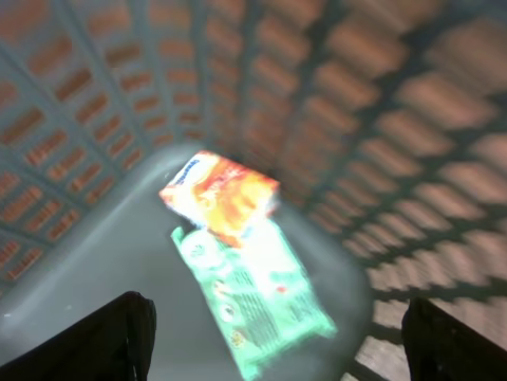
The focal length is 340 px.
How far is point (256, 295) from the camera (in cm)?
25.1
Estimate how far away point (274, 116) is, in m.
0.220
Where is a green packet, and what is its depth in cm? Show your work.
Pixel: (268, 313)
Endpoints: (209, 306), (298, 260)
Size in pixels = sqrt((298 - 209)^2 + (306 - 260)^2) = 100 px
True size ≈ 7.5 cm
Depth = focal length * true size / size in pixels = 340 * 7.5 / 100 = 25.5 cm
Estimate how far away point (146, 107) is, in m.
0.258
